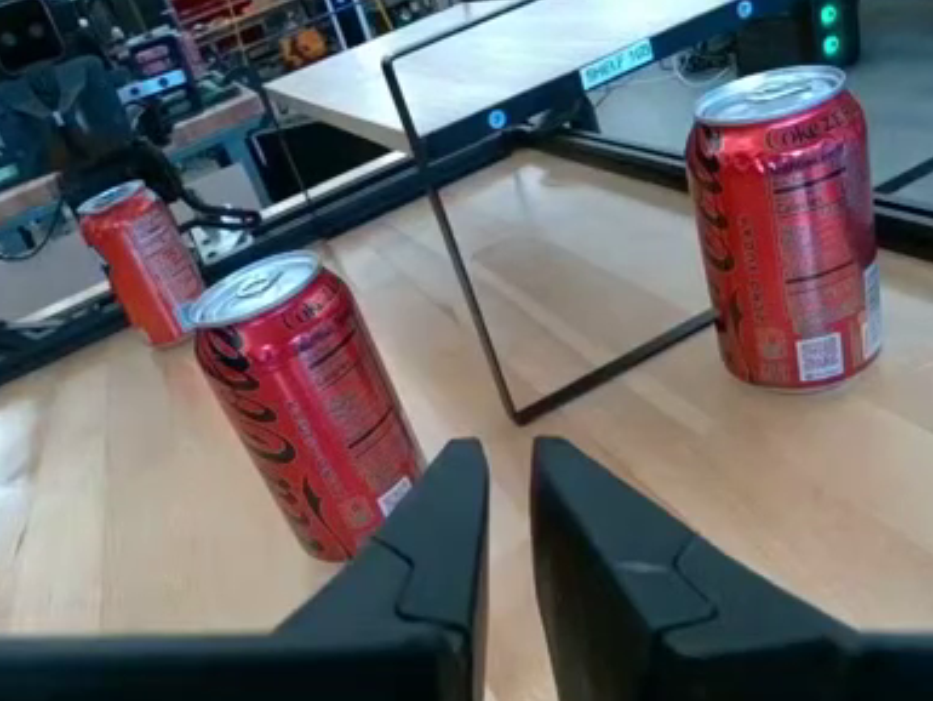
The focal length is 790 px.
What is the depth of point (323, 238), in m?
0.742
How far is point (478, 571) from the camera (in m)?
0.070
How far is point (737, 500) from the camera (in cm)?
29.3
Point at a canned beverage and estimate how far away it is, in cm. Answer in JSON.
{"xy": [776, 146], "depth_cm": 27.9}
